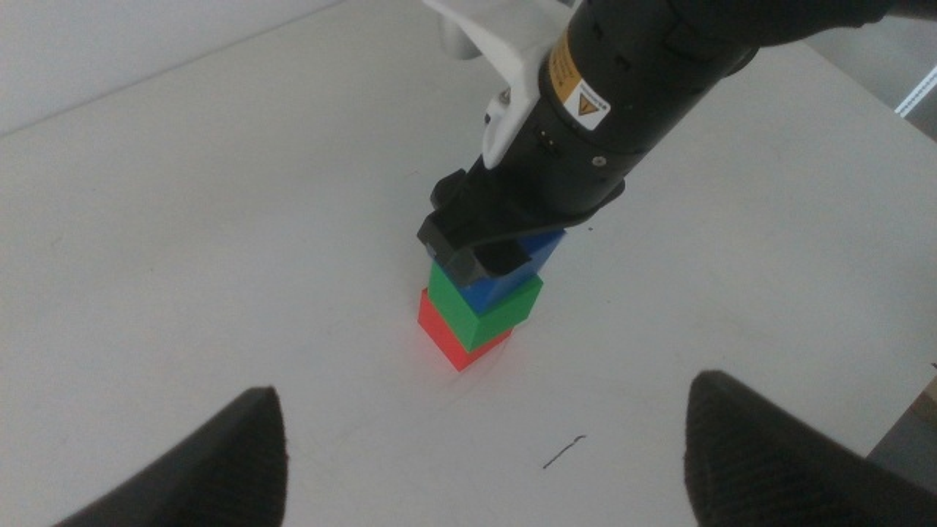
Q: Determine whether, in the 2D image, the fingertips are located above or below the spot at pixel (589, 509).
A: above
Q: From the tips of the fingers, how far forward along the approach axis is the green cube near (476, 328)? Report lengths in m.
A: 0.279
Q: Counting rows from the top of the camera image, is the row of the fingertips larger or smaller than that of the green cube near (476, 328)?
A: larger
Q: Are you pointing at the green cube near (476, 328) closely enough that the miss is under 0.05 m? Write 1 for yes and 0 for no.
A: 0
